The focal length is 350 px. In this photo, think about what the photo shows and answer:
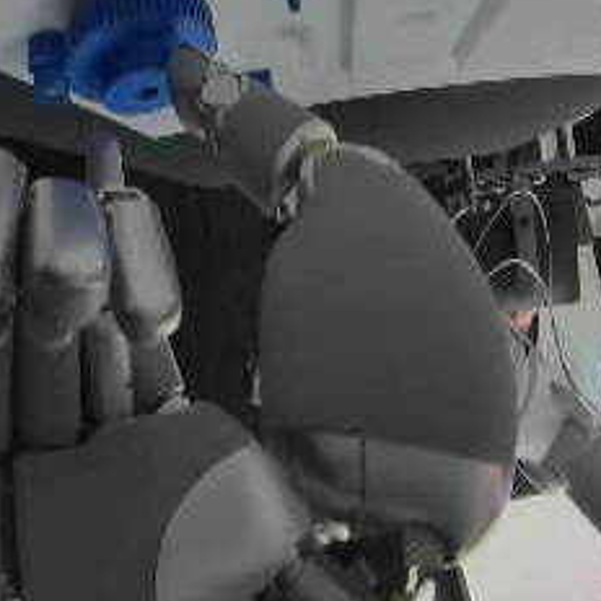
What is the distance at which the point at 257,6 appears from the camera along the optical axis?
0.118m

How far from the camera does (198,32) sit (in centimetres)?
10.3

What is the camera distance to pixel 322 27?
0.142 m

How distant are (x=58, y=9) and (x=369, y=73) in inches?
6.86

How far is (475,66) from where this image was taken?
195 millimetres

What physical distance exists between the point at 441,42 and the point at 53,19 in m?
0.185

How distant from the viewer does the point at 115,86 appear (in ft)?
0.332

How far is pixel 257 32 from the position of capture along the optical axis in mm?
138

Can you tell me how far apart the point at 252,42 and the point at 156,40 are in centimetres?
6.1

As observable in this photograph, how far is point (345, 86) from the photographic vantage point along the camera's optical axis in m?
0.218

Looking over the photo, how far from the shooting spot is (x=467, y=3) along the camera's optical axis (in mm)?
122

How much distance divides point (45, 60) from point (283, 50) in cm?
11.5

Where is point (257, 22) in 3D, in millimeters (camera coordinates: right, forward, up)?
(-14, 129, 94)

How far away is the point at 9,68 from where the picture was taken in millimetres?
108

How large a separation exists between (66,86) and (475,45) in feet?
0.673

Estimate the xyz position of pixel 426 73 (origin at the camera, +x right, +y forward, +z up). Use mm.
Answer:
(88, 205, 110)

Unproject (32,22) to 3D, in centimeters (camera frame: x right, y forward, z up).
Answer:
(-9.7, 8.5, 8.3)

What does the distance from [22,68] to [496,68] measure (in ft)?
0.923
